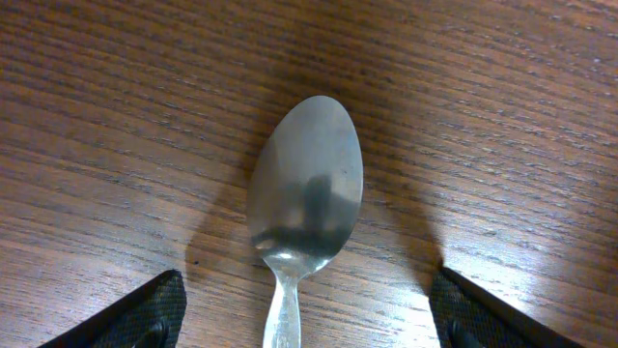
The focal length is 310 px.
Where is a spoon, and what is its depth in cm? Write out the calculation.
Location: (305, 188)
Opposite edges: (247, 210), (348, 235)
Span in the image = √((348 − 247)² + (235 − 210)²) = 104 px
Physical span ≈ 2.7 cm
Depth = focal length × physical span / span in the image = 310 × 2.7 / 104 = 8.0 cm
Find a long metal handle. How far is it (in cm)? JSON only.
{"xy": [282, 332], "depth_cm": 8.9}
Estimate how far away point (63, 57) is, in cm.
8.1
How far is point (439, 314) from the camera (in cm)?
9.1
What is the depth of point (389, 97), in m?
0.08
